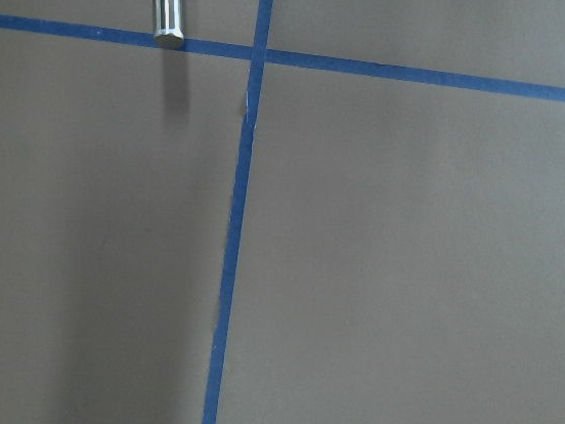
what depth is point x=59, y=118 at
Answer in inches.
It's roughly 13.3in from the lens.
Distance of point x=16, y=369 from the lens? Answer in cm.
Approximately 33.5cm.
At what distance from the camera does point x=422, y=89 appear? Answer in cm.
It's 35.1cm away.
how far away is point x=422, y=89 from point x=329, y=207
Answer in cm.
11.1cm
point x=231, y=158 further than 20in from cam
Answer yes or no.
No
